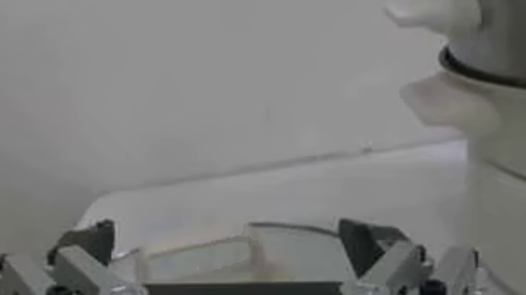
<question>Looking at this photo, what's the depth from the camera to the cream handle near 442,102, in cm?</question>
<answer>35.3 centimeters</answer>
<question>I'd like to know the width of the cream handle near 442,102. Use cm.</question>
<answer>2.7 centimeters</answer>
